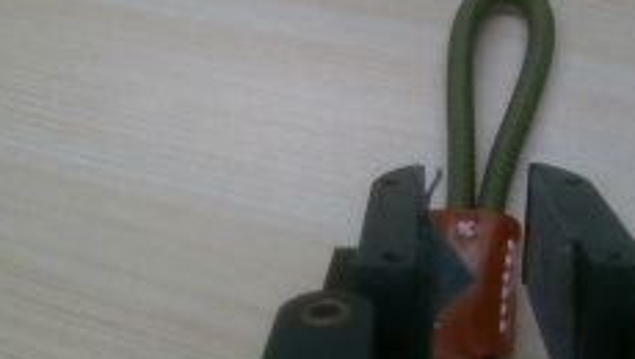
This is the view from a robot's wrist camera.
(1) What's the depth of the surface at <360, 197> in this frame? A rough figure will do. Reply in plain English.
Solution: The surface at <360, 197> is at a depth of 6 inches.
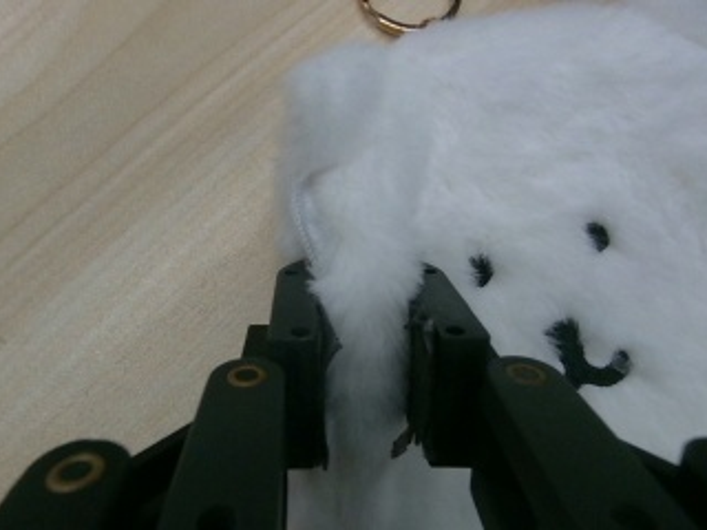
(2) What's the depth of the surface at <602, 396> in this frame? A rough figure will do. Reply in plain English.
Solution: The surface at <602, 396> is at a depth of 4 inches.
